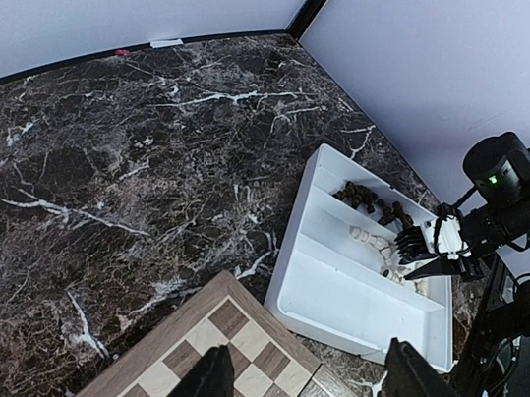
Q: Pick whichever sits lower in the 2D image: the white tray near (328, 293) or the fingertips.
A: the fingertips
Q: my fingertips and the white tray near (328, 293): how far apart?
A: ~323 mm
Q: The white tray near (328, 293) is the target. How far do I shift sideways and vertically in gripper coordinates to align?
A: right: 29 mm, down: 203 mm
